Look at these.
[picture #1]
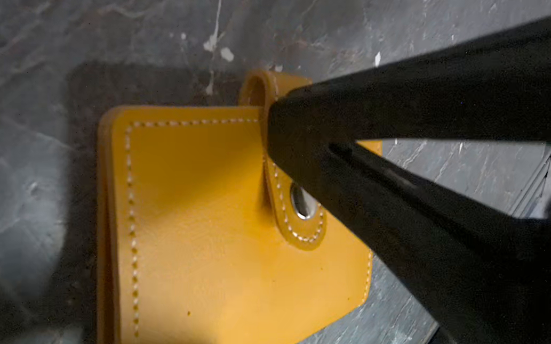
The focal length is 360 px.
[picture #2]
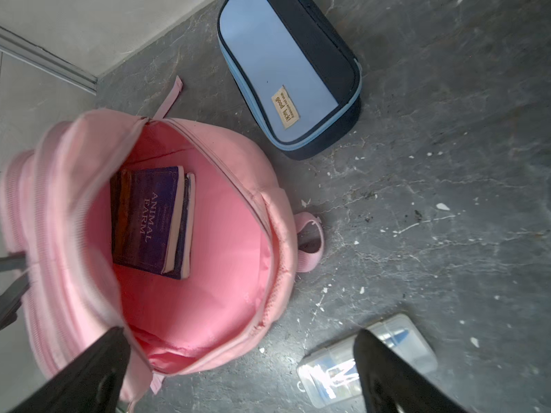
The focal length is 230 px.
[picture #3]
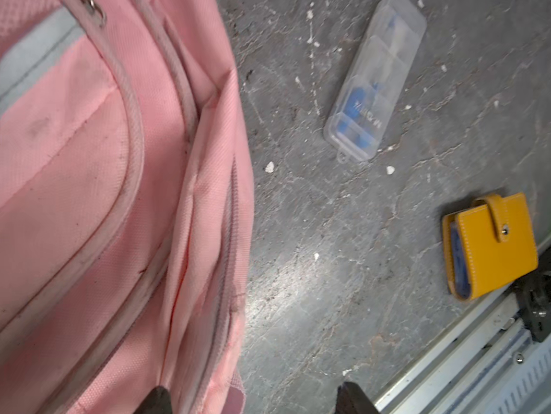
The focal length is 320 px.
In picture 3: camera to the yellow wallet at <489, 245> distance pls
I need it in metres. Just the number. 0.30
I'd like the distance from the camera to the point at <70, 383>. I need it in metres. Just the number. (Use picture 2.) 0.06
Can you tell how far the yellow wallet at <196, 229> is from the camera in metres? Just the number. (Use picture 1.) 0.08
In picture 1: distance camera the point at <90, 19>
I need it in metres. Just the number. 0.06
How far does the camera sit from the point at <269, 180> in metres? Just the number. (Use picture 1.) 0.09
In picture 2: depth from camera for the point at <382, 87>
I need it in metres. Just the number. 0.26
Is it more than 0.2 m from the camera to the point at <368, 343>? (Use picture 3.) Yes
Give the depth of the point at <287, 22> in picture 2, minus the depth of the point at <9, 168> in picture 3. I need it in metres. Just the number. 0.17
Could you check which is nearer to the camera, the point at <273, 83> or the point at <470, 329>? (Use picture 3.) point at <273, 83>
